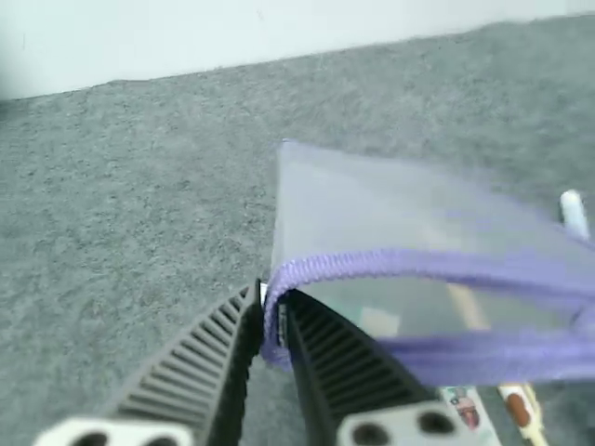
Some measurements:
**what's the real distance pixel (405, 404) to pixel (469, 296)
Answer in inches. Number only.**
7.6

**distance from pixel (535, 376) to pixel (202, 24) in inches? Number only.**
15.9

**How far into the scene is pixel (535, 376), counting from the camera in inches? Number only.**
8.4

